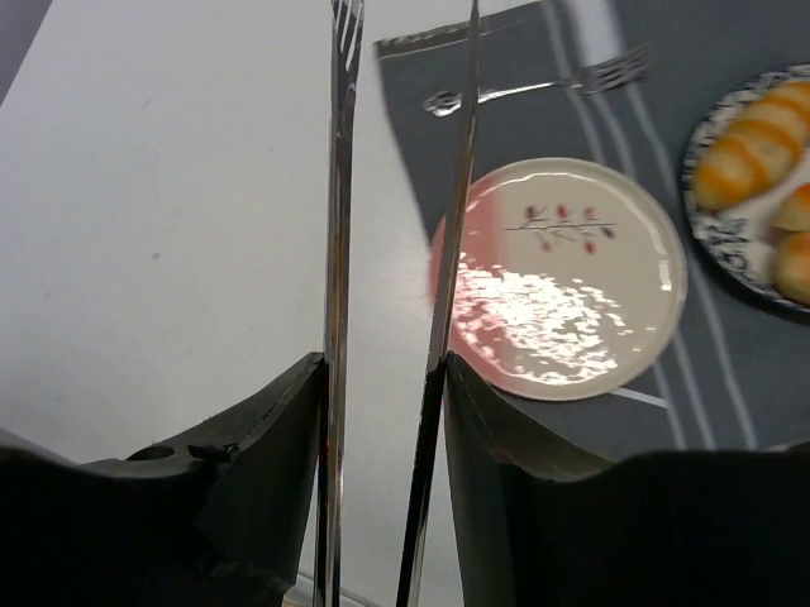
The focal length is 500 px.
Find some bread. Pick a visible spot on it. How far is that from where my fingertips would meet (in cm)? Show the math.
Where the fingertips would meet: pixel (384, 366), depth ≈ 14.9 cm
Bread: pixel (761, 146), depth ≈ 37.7 cm
Ahead = object depth - fingertip depth = 37.7 - 14.9 = 22.8 cm
Right of the fingertips ≈ 28.0 cm
Down from the fingertips ≈ -14.4 cm
Total distance = sqrt(ahead^2 + right^2 + down^2) = sqrt(22.8^2 + 28.0^2 + (-14.4)^2) = 38.9 cm
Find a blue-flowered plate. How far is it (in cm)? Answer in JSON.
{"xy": [738, 237], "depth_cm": 40.7}
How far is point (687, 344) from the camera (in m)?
0.403
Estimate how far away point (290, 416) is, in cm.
10.1
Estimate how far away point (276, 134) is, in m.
0.487
